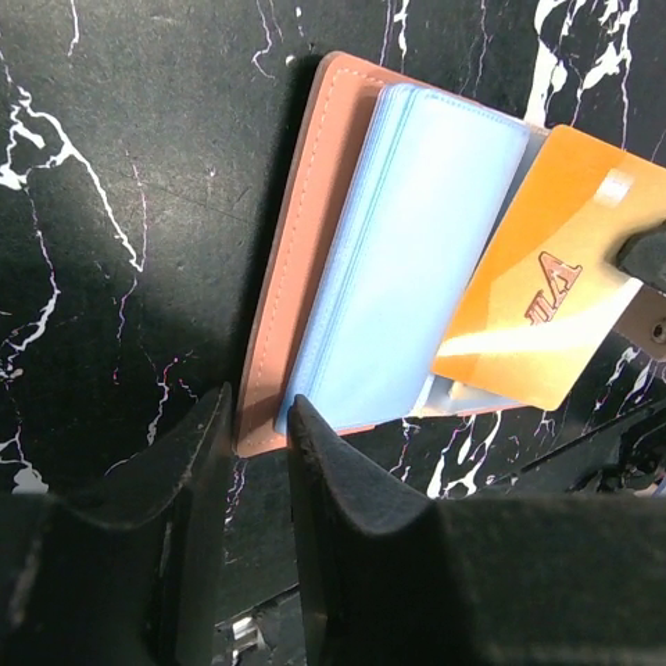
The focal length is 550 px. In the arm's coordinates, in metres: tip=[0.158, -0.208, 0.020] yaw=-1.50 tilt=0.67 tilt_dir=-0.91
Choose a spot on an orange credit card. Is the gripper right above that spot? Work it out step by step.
Orange credit card: at (544, 297)
Where the gripper would land: (258, 405)
Gap right in the picture ≈ 0.100 m
Gap up in the picture ≈ 0.014 m
Picture right, in the arm's axes = (cos(yaw), sin(yaw)) = (cos(-1.50), sin(-1.50)) = (0.071, -0.997)
Picture up, in the arm's axes = (-sin(yaw), cos(yaw)) = (0.997, 0.071)
Move = gap right × picture right + gap up × picture up = 0.100 × (0.071, -0.997) + 0.014 × (0.997, 0.071) = (0.021, -0.099) m
Target = tip + move = (0.158, -0.208) + (0.021, -0.099) = (0.179, -0.307) m
Distance to move = √(0.021² + (-0.099)²) = 0.101 m
Lined up (within 0.02 m)? 0.101 ≥ 0.02, so no
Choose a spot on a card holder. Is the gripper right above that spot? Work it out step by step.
Card holder: at (439, 160)
Where the gripper would land: (258, 405)
Gap right in the picture ≈ 0.048 m
Gap up in the picture ≈ 0.062 m
Picture right, in the arm's axes = (cos(yaw), sin(yaw)) = (cos(-1.50), sin(-1.50)) = (0.071, -0.997)
Picture up, in the arm's axes = (-sin(yaw), cos(yaw)) = (0.997, 0.071)
Move = gap right × picture right + gap up × picture up = 0.048 × (0.071, -0.997) + 0.062 × (0.997, 0.071) = (0.065, -0.043) m
Target = tip + move = (0.158, -0.208) + (0.065, -0.043) = (0.223, -0.251) m
Distance to move = √(0.065² + (-0.043)²) = 0.078 m
Lined up (within 0.02 m)? 0.078 ≥ 0.02, so no
